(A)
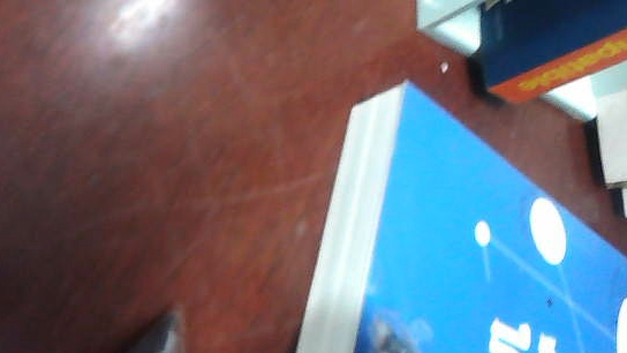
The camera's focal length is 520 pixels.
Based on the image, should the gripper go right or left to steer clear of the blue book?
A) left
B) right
A

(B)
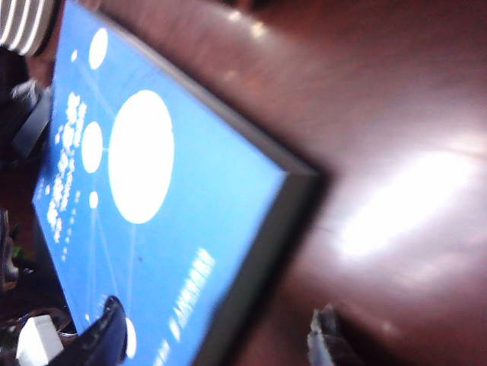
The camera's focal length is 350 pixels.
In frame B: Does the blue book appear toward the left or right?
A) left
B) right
A

